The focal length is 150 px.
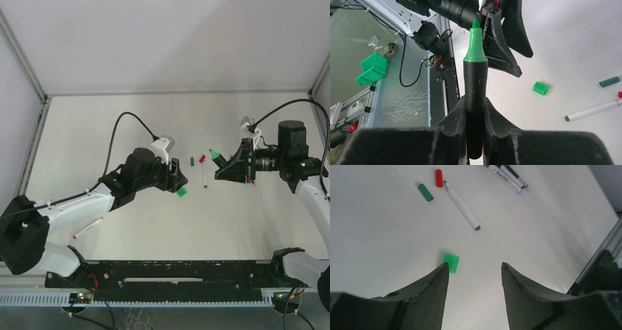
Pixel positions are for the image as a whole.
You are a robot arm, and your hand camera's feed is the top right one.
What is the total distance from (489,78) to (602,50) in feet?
0.92

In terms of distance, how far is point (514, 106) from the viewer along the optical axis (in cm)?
37.8

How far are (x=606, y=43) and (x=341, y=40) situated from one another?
2207 millimetres

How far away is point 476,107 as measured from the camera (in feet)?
0.32

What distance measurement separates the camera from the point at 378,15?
0.76 meters

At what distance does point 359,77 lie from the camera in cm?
75.2

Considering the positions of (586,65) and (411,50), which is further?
(411,50)

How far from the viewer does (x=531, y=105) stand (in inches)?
14.16

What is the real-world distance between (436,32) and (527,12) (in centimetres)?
32.4

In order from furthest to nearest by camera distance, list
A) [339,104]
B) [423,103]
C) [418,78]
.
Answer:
[339,104]
[418,78]
[423,103]

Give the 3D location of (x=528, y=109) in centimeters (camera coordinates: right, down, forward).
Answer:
(12.5, 6.4, 35.9)

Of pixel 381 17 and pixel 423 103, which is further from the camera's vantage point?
pixel 381 17

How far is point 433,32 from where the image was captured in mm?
523

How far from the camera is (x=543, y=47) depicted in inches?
16.03

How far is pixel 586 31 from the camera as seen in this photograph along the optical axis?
0.37 metres

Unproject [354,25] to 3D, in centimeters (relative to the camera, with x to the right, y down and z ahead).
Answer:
(-139.8, -64.3, 166.4)

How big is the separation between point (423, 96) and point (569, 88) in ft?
1.56
